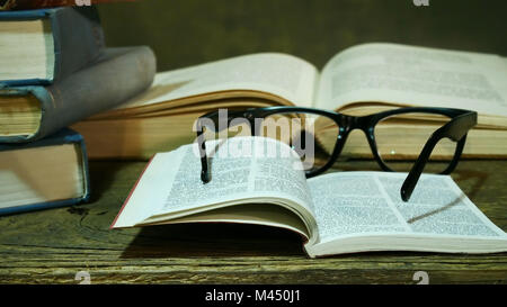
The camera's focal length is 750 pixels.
What distance is the eyeglasses temple arm at (445, 131) from the camera at?
about 0.355 metres

Hey, how wide's the eyeglasses temple arm at (445, 131)?
about 0.017 metres

Please tell me the depth of the black eyeglasses frame as seen from the camera.
about 0.394 metres

Looking at this photo, what's the depth of the book page at (237, 78)?
about 0.423 metres

